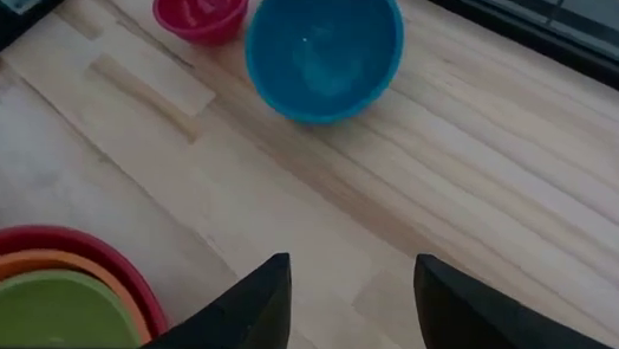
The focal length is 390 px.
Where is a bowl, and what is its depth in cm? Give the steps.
Location: (325, 50)
Edges: (246, 54), (402, 54)
Apparent span = 402 - 246 = 156 px
True span ~ 15.7 cm
Depth = focal length * true span / apparent span = 390 * 15.7 / 156 = 39.2 cm
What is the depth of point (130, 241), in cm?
39.6
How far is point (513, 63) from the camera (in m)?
0.418
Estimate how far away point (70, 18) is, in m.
0.536
